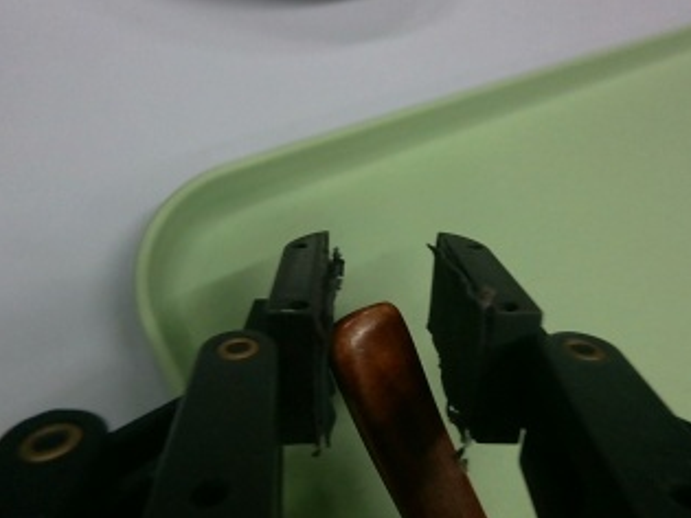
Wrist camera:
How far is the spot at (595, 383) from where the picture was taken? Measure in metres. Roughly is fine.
The spot at (595, 383) has a depth from the camera of 0.06 meters.
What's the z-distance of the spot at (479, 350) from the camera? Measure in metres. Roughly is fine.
The distance between the lens and the spot at (479, 350) is 0.08 meters.
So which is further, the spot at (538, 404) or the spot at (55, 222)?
Depth comparison of the spot at (538, 404) and the spot at (55, 222): the farther is the spot at (55, 222).
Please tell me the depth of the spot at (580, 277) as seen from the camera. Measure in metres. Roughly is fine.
The distance from the camera to the spot at (580, 277) comes out to 0.15 meters.
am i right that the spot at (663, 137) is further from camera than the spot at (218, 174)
Yes.
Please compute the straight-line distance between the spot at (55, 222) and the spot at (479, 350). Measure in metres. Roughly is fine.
distance from the spot at (55, 222) to the spot at (479, 350) is roughly 0.11 meters
